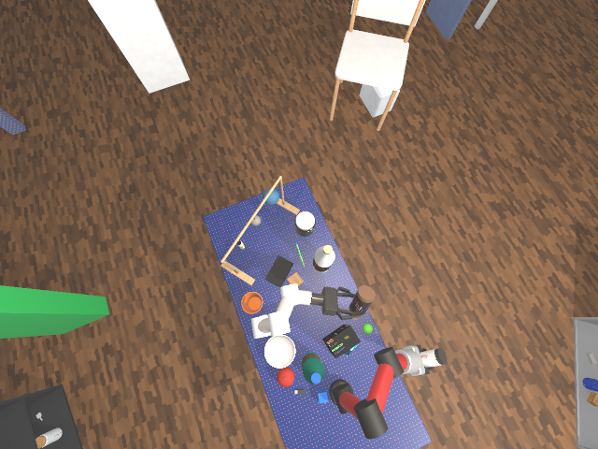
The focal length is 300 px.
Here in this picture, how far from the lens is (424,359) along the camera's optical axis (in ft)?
3.506

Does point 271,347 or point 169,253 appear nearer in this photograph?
point 271,347

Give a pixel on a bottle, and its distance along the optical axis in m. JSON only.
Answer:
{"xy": [313, 369], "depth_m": 0.945}

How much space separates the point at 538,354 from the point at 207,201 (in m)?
2.387

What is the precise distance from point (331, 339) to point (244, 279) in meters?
0.440

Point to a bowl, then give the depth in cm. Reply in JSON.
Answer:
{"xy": [279, 351], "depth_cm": 117.6}

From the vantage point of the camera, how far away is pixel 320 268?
116.8 centimetres

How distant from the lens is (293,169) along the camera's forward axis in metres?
2.216

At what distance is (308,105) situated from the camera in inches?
94.11

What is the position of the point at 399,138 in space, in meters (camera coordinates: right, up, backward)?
(0.784, 0.667, -2.303)

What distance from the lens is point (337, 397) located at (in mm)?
1026

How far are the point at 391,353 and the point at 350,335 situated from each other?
16.7 centimetres

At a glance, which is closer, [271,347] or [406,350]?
[406,350]

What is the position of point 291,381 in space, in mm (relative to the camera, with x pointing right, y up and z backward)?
(-30, -582, -1098)

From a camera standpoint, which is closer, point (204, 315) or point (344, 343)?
point (344, 343)

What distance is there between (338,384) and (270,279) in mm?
478

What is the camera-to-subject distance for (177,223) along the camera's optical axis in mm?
2083

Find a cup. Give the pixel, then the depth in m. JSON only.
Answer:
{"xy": [251, 302], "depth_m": 1.231}

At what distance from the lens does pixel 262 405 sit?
175.0 centimetres

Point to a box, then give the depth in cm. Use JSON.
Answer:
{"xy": [341, 340], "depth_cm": 103.6}

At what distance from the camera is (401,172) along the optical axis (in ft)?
7.270
